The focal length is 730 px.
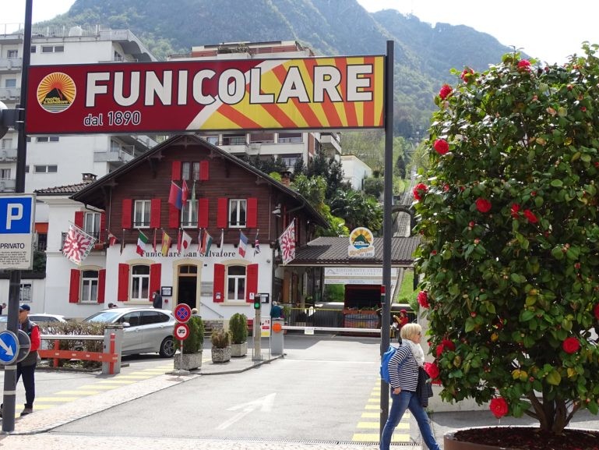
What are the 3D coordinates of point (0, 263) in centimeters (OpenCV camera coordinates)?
(-441, 57, 1088)

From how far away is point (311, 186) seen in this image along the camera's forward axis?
58.8m

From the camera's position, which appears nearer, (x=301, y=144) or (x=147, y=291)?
(x=147, y=291)

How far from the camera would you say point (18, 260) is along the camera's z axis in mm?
10827

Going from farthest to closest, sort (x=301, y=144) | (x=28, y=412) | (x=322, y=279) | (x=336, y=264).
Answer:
(x=301, y=144) → (x=322, y=279) → (x=336, y=264) → (x=28, y=412)

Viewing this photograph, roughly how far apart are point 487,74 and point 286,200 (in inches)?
1227

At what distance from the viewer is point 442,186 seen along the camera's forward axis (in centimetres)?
744

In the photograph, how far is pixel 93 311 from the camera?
129 feet

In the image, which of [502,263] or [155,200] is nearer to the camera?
[502,263]

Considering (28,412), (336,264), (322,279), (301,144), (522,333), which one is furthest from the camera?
(301,144)

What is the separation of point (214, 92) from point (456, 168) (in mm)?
3976

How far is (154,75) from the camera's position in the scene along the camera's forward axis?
397 inches

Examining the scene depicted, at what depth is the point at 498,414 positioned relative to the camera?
6.48 meters

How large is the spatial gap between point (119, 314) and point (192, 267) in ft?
48.5

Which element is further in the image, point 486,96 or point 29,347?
point 29,347

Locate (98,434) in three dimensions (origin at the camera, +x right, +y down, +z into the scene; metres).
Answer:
(-3.01, 3.14, 11.04)

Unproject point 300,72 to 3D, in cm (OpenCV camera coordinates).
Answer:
(1, -202, 977)

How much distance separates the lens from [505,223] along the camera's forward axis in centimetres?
675

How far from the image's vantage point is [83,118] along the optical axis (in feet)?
33.9

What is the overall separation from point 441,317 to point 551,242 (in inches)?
51.0

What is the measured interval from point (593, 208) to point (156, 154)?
1308 inches

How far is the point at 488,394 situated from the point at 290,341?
2616 centimetres

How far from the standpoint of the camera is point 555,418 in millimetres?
7178
